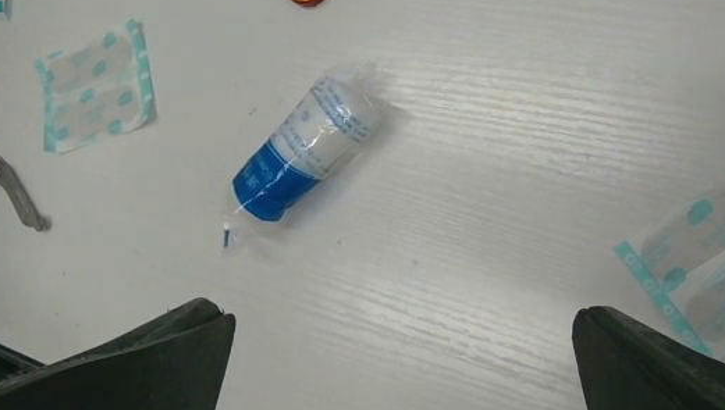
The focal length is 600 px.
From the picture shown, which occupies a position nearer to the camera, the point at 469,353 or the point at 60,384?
the point at 60,384

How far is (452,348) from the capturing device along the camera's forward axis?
29.6 centimetres

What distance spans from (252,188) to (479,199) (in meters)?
0.114

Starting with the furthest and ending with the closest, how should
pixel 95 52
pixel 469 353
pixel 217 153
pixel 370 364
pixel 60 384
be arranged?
1. pixel 95 52
2. pixel 217 153
3. pixel 370 364
4. pixel 469 353
5. pixel 60 384

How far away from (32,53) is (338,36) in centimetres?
22.5

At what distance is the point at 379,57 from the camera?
314 millimetres

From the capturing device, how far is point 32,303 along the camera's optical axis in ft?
1.373

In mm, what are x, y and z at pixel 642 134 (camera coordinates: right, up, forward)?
(125, 32, 260)

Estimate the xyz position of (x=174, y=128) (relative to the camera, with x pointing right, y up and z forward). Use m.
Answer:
(-0.110, 0.045, 0.369)

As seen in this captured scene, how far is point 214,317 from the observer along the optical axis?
14.1 cm

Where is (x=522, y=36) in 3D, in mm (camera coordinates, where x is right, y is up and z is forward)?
(76, 79, 284)

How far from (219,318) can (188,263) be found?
0.230m

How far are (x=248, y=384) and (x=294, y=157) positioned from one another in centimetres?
13.9

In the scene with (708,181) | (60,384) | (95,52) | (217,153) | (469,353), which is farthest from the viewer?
(95,52)

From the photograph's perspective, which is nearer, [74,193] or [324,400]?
[324,400]

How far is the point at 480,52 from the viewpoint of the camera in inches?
11.49

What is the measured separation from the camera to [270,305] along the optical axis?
1.117 ft

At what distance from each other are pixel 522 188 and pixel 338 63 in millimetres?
117

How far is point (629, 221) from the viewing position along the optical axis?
10.30 inches

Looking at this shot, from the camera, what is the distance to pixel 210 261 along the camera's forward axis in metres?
0.358

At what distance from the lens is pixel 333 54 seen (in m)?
0.325

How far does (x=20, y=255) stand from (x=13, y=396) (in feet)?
1.267

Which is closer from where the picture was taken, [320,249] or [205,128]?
[320,249]
